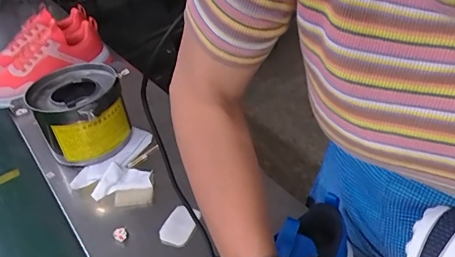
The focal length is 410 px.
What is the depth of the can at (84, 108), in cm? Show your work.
Endpoints: (62, 68), (106, 158)
True size ≈ 16.9 cm
Apparent size = √((106 - 62)² + (158 - 68)²) = 100 px
Depth = focal length · true size / apparent size = 410 · 16.9 / 100 = 69.3 cm
